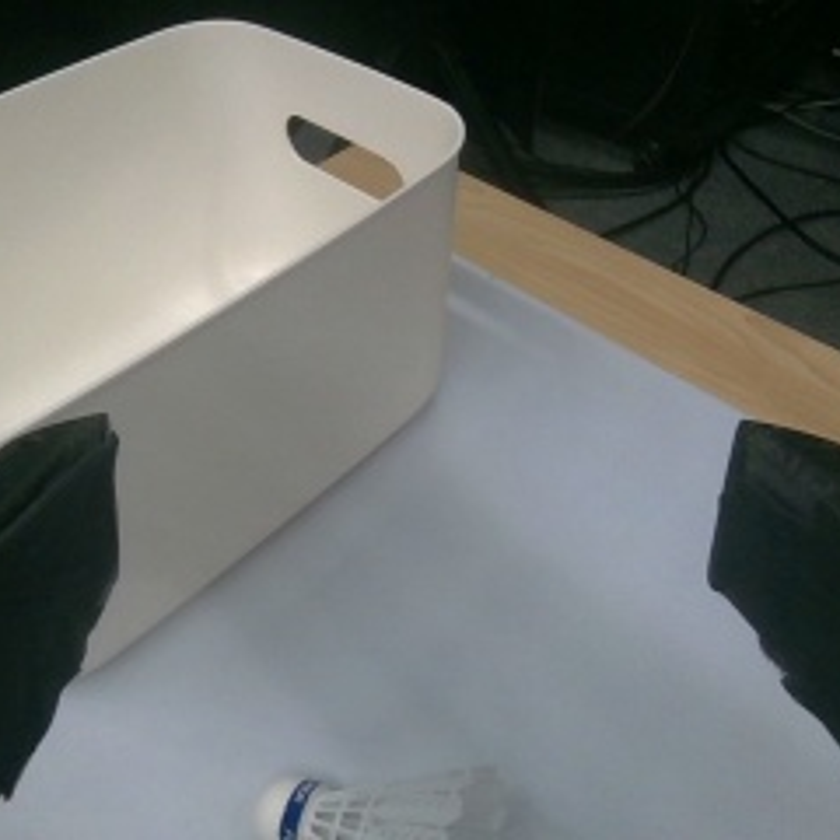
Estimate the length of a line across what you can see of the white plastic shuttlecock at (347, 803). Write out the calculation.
Real size ≈ 7.9 cm
Edges: (260, 803), (502, 803)
Size in pixels = 502 - 260 = 242 px
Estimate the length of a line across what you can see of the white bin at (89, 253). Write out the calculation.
Real size ≈ 22.6 cm
Edges: (14, 91), (224, 564)
Size in pixels = √((224 - 14)² + (564 - 91)²) = 518 px
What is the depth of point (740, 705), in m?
0.28
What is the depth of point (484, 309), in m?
0.43
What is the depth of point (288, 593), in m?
0.33
